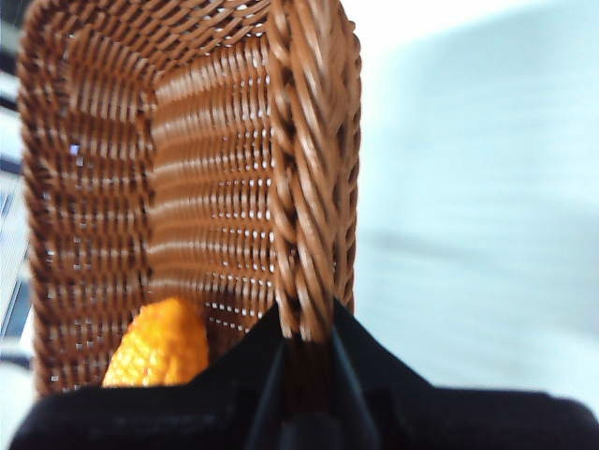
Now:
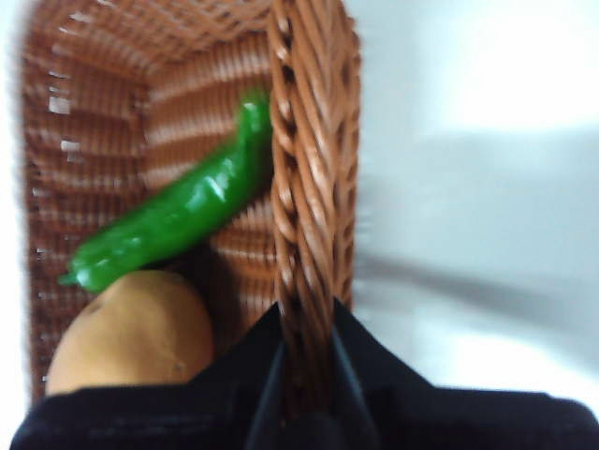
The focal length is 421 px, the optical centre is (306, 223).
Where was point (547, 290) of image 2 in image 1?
[525, 352]
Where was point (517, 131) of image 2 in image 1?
[523, 259]
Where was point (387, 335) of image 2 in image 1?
[425, 366]
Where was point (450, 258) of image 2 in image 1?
[473, 324]
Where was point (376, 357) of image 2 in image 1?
on the gripper
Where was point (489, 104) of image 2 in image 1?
[510, 241]
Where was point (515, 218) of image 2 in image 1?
[514, 307]
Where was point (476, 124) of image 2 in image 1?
[501, 250]
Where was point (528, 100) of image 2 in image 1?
[531, 244]
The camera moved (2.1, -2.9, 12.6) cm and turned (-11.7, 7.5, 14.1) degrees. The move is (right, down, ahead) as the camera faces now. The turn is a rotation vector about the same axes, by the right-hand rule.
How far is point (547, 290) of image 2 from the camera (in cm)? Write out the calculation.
In image 1: (525, 352)
Lens distortion: small
With the camera's turn undone = (525, 352) rotated by (11.7, -7.5, -14.1) degrees = (467, 213)
Parallax in x = 467 - 547 = -80 px
Pixels from centre = 467 - 306 = 161 px
Depth = (focal length · move right - pixels from centre · move ahead) / parallax = (421 · 2.1 - 161 · 12.6) / (-80) = (884.1 - 2028.6) / (-80) = -1144.5 / (-80) = 14.3 cm
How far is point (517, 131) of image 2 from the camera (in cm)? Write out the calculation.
In image 1: (523, 259)
Lens distortion: small
With the camera's turn undone = (523, 259) rotated by (11.7, -7.5, -14.1) degrees = (452, 128)
Parallax in x = 452 - 517 = -65 px
Pixels from centre = 452 - 306 = 146 px
Depth = (focal length · move right - pixels from centre · move ahead) / parallax = (421 · 2.1 - 146 · 12.6) / (-65) = (884.1 - 1839.6) / (-65) = -955.5 / (-65) = 14.7 cm
